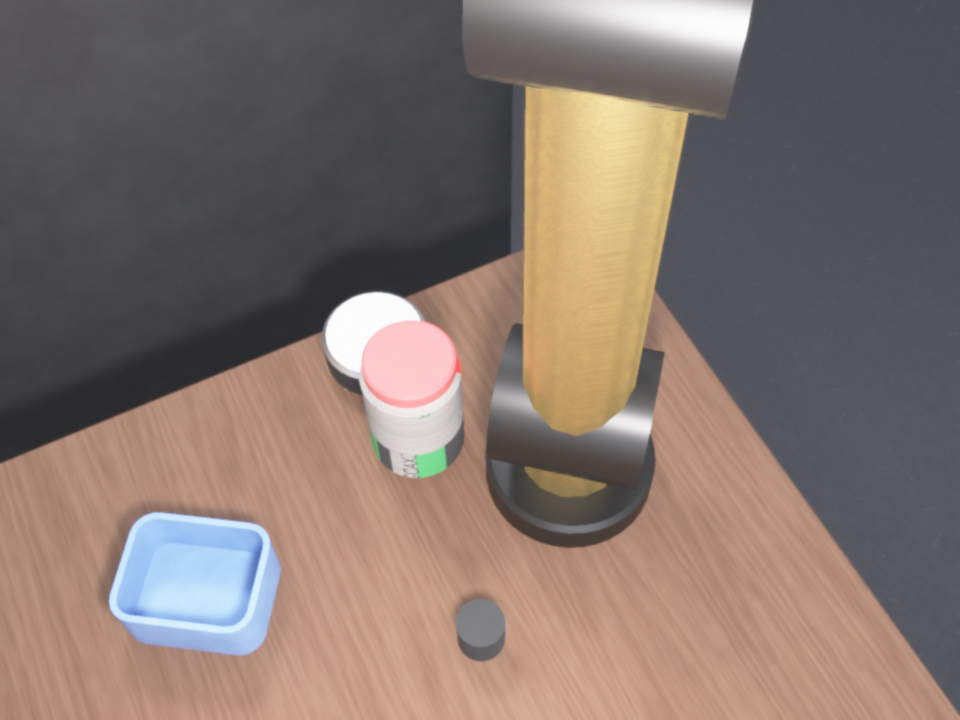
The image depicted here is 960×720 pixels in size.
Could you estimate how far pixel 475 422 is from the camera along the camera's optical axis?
2.994 ft

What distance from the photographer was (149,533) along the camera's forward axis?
0.833 m

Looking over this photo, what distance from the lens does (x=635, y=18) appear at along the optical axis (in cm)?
42.0

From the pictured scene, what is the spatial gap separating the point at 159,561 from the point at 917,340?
1.229m

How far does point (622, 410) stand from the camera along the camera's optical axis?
0.746 m

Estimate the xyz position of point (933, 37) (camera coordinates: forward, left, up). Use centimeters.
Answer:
(202.3, -80.6, 57.3)

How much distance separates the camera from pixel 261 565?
2.624 ft

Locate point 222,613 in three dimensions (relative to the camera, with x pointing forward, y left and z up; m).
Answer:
(0.828, 0.187, -0.184)

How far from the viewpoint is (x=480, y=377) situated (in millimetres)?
935

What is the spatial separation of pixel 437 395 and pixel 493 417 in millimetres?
53

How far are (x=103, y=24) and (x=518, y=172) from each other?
1064mm

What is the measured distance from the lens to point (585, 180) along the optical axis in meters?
0.520

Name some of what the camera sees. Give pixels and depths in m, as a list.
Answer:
- jar (413, 398): 0.786 m

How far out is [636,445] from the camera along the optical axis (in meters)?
0.747

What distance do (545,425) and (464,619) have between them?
0.152 m

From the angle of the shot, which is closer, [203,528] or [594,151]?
[594,151]

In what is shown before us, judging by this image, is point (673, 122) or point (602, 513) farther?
point (602, 513)

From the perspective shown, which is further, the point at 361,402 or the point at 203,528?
the point at 361,402
